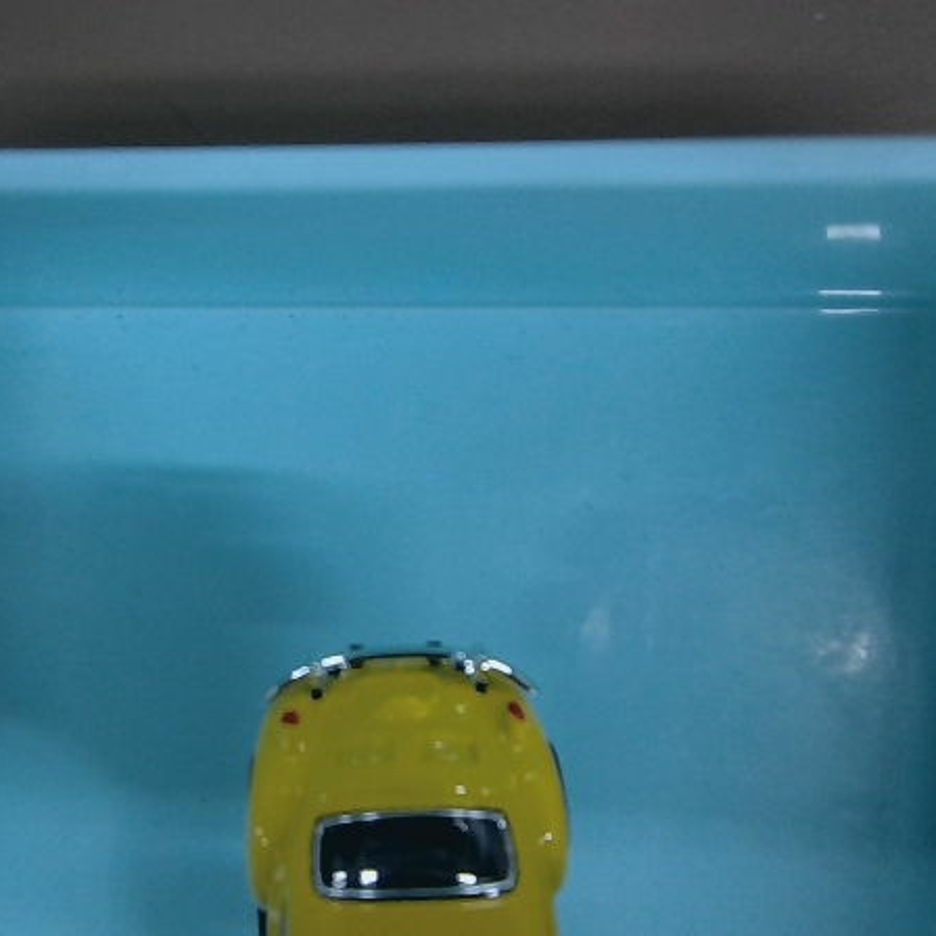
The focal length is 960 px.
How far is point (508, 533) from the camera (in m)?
0.195
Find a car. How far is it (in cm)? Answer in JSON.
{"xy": [406, 820], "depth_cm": 12.4}
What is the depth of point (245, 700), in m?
0.205
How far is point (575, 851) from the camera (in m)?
0.203
